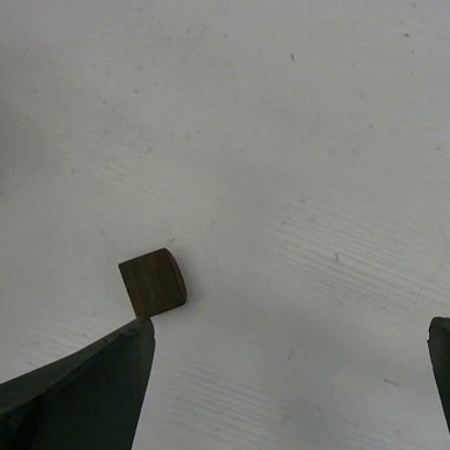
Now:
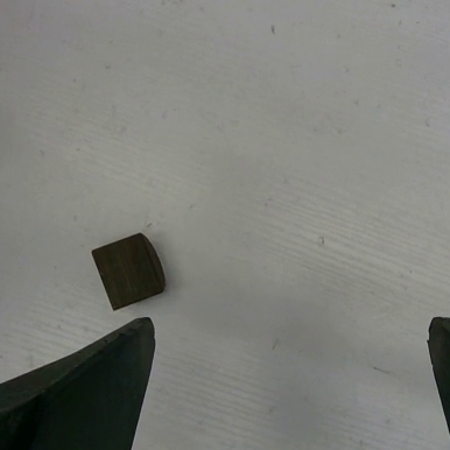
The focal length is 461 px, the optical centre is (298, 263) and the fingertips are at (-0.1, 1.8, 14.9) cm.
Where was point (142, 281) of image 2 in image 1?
[165, 293]
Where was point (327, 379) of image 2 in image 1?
[339, 390]
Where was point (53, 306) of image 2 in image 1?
[79, 315]
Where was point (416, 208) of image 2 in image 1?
[427, 227]
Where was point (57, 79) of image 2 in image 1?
[88, 102]
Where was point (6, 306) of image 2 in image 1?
[35, 314]
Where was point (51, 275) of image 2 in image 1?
[79, 287]
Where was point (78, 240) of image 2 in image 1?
[105, 254]
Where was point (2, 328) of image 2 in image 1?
[32, 335]
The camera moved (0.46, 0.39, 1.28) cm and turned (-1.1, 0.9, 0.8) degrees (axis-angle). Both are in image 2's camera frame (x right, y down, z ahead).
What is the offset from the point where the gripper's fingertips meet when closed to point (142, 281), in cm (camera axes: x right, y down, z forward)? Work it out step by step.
Match in image 1: (165, 293)
Lens distortion: small
Corrected for the turn = (165, 293) rotated by (1.1, -0.9, -0.8) degrees = (158, 286)
Shift in x = 158 - 142 = 16 px
Pixels from centre = 158 - 298 = -140 px
Depth = (focal length * move right - pixels from centre * move ahead) / shift = (461 * 0.46 - (-140) * 1.28) / 16 = (212.06 - (-179.2)) / 16 = 391.26 / 16 = 24.5 cm
Right of the camera = (x - centre x) * depth / focal length = (142 - 298) * 24.5 / 461 = -8.3 cm
Down from the camera = (y - centre y) * depth / focal length = (281 - 263) * 24.5 / 461 = 1.0 cm
Offset = (right, down, depth) - fingertips = (-8.3, 1.0, 24.5) - (-0.1, 1.8, 14.9) = (-8.2, -0.8, 9.6) cm
Between the fingers? no
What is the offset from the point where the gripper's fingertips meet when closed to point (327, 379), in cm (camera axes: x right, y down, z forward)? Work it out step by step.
Match in image 1: (339, 390)
Lens distortion: small
Corrected for the turn = (339, 390) rotated by (1.1, -0.9, -0.8) degrees = (333, 380)
Shift in x = 333 - 327 = 6 px, too small to triangulate
Depth: about 26.2 cm
Right of the camera = (x - centre x) * depth / focal length = (327 - 298) * 26.2 / 461 = 1.6 cm
Down from the camera = (y - centre y) * depth / focal length = (379 - 263) * 26.2 / 461 = 6.6 cm
Offset = (right, down, depth) - fingertips = (1.6, 6.6, 26.2) - (-0.1, 1.8, 14.9) = (1.7, 4.8, 11.3) cm
Between the fingers? no
